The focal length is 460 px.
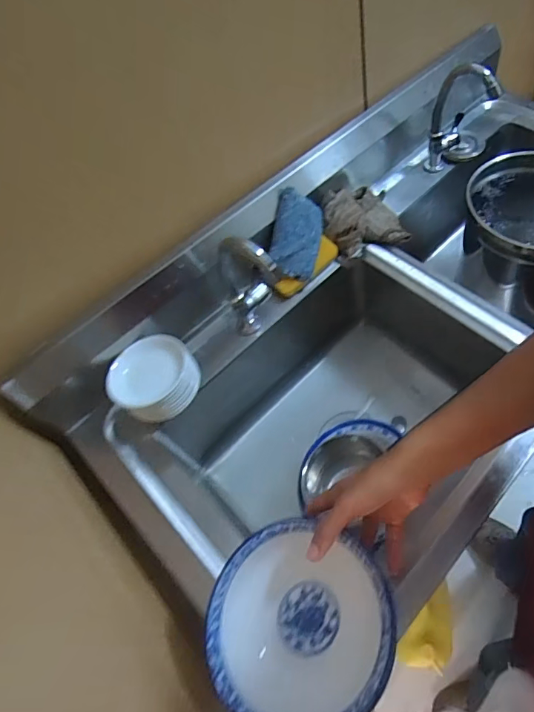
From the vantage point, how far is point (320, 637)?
0.45 meters

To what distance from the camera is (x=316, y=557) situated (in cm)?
41.7

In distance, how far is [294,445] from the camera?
786mm

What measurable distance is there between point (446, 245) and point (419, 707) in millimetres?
1024

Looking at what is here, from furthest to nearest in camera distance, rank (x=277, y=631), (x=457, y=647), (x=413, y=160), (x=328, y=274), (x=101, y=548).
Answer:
(x=457, y=647)
(x=413, y=160)
(x=328, y=274)
(x=101, y=548)
(x=277, y=631)

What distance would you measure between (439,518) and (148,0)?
83.8 centimetres

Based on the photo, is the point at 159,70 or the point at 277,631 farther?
the point at 159,70

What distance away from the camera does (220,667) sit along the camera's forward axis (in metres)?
0.42

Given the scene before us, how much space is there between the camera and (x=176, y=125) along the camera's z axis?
3.263 ft

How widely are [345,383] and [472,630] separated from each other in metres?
0.70

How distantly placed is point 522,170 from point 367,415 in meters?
0.51

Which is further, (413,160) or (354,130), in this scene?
(413,160)

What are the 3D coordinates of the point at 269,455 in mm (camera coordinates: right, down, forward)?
(11, 160, 782)

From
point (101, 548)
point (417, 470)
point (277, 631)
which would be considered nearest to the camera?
point (417, 470)

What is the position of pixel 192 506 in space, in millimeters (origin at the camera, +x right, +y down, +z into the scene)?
(-85, 183, 612)

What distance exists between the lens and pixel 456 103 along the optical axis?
32.81 inches

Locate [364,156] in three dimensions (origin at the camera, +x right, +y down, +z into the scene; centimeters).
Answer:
(16.7, -34.0, 74.6)

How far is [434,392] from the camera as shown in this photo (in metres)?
0.76

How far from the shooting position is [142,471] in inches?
25.03

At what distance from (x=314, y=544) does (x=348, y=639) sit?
0.310 feet

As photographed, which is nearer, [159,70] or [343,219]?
[343,219]

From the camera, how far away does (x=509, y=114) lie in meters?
0.82

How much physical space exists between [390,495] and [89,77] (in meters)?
0.94
